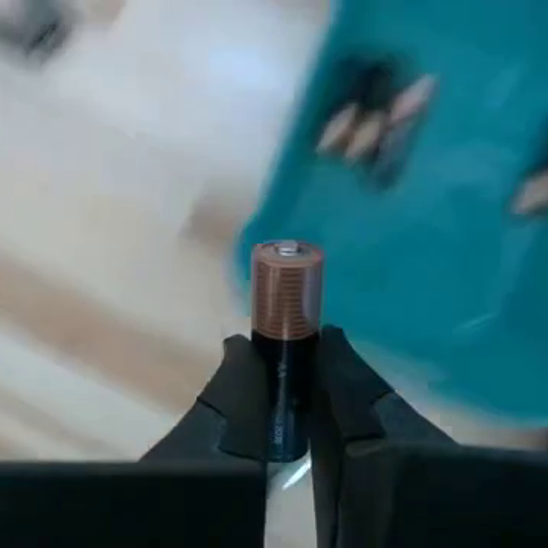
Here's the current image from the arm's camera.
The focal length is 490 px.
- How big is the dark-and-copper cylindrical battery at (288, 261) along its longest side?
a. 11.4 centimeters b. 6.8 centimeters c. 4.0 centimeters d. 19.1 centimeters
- c
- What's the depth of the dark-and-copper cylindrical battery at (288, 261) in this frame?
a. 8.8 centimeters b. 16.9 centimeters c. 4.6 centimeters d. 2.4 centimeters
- a
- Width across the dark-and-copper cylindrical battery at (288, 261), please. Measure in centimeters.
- 1.1 centimeters
